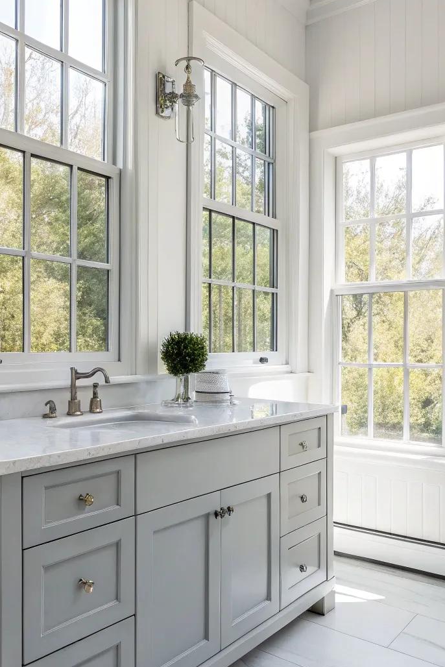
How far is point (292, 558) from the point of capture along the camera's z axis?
240cm

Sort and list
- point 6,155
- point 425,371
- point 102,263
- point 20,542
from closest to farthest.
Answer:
point 20,542, point 6,155, point 102,263, point 425,371

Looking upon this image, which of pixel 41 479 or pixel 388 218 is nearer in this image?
pixel 41 479

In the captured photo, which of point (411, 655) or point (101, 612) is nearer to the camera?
point (101, 612)

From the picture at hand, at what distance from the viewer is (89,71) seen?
7.85ft

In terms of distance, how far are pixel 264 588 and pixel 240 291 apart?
1532mm

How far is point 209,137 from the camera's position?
3.04 meters

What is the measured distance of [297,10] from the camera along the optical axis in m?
3.56

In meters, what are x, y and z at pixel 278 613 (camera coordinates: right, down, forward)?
(0.21, 1.05, 2.30)

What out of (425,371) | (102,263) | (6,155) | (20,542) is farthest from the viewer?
(425,371)

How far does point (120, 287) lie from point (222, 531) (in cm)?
106

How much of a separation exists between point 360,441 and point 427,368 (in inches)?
21.7

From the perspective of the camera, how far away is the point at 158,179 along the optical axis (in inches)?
103

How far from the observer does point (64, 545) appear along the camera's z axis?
1.46 m

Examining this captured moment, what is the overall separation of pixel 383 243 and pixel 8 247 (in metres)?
2.20

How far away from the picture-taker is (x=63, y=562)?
1463 mm

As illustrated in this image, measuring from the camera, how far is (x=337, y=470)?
3.44 m

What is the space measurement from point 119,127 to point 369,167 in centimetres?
167

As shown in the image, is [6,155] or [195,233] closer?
[6,155]

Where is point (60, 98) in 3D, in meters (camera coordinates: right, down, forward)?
(-0.62, -0.89, 2.28)

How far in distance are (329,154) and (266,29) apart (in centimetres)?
78

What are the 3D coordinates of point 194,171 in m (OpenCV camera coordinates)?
(-0.13, -0.74, 2.79)

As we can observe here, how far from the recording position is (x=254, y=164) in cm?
340
